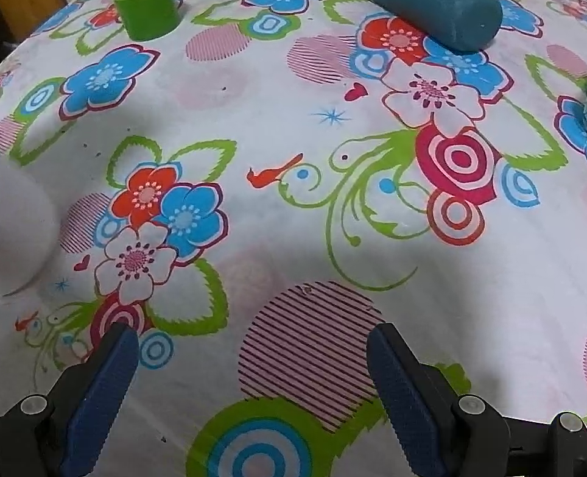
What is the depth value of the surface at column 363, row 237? ~6.4 inches.
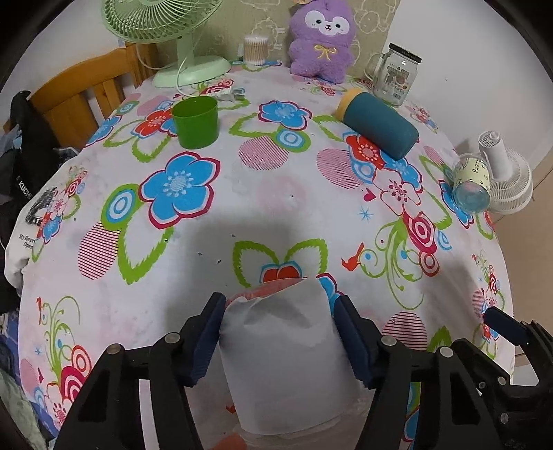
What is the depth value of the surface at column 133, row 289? ~5.4 inches.
